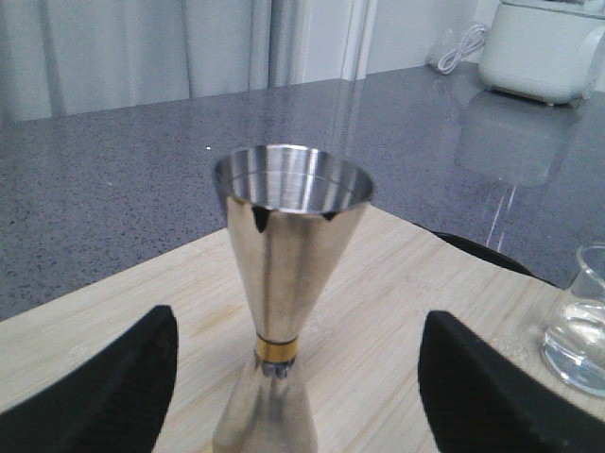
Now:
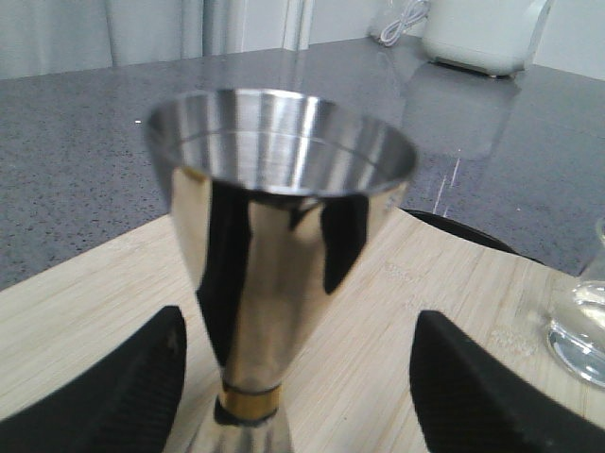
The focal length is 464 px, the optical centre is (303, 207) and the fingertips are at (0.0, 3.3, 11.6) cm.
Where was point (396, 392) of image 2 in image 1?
[400, 375]
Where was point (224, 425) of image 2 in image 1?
[258, 368]
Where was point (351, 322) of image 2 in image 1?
[369, 321]
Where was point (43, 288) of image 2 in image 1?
[132, 279]
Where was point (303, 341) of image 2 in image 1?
[306, 305]
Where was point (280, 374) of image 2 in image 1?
[295, 331]
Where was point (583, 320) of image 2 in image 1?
[574, 335]
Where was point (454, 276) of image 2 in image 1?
[467, 290]
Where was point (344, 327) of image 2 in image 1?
[363, 324]
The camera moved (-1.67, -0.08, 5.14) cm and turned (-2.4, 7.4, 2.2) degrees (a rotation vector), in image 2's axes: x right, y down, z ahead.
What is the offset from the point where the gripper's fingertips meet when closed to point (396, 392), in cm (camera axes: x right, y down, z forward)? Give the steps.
Match in image 1: (400, 375)
Lens distortion: small
Without the rotation = (400, 375) rotated by (2.4, -7.4, -2.2) degrees = (344, 348)
Parallax in x = 344 − 396 = -52 px
Pixels from centre = 344 − 303 = 41 px
Depth = (focal length × move right − pixels from centre × move ahead) / parallax = (464 × (-1.67) − 41 × 5.14) / (-52) = (-774.88 − 210.74) / (-52) = -985.62 / (-52) = 19.0 cm
Right of the camera = (x − centre x) × depth / focal length = (396 − 303) × 19.0 / 464 = 3.8 cm
Down from the camera = (y − centre y) × depth / focal length = (392 − 207) × 19.0 / 464 = 7.6 cm
From the fingertips = (right, down, depth) − fingertips = (3.8, 7.6, 19.0) − (0.0, 3.3, 11.6) = (3.8, 4.3, 7.4) cm
Would the fingertips close on that exact spot? no
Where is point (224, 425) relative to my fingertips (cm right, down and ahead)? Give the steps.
Match in image 1: (258, 368)
Lens distortion: small
Without the rotation = (258, 368) rotated by (2.4, -7.4, -2.2) degrees = (203, 352)
Parallax in y = 352 − 425 = -73 px
Pixels from centre = 352 − 207 = 145 px
Depth = (focal length × move down − pixels from centre × move ahead) / parallax = (464 × (-0.08) − 145 × 5.14) / (-73) = (-37.12 − 745.3) / (-73) = -782.42 / (-73) = 10.7 cm
Right of the camera = (x − centre x) × depth / focal length = (224 − 303) × 10.7 / 464 = -1.8 cm
Down from the camera = (y − centre y) × depth / focal length = (425 − 207) × 10.7 / 464 = 5.0 cm
From the fingertips = (right, down, depth) − fingertips = (-1.8, 5.0, 10.7) − (0.0, 3.3, 11.6) = (-1.8, 1.7, -0.9) cm
Would the fingertips close on that exact spot? maybe
